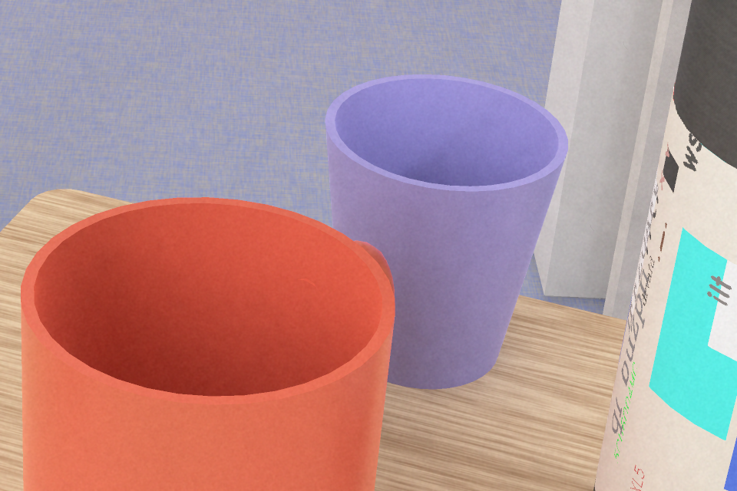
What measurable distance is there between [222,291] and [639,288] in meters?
0.109

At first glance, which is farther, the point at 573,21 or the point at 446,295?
the point at 573,21

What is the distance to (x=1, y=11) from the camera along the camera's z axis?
2.838 meters

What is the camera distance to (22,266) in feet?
2.005

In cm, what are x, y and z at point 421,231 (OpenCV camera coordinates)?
(1.6, -0.4, 53.2)

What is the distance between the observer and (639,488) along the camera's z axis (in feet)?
1.449

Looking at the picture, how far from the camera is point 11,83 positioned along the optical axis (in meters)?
2.637

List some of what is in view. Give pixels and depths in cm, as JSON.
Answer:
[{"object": "mug", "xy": [204, 335], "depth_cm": 47.7}]

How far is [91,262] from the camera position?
0.448 meters

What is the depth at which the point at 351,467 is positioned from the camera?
0.418 m

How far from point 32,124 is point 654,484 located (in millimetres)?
2181

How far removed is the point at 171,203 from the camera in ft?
1.488

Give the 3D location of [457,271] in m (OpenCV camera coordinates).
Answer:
(0.027, 0.008, 0.541)

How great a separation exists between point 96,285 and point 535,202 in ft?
0.485

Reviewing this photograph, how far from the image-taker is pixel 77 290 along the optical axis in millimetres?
448

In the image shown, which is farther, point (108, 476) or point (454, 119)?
point (454, 119)

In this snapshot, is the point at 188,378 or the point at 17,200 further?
the point at 17,200

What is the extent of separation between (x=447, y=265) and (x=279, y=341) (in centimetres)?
8.3
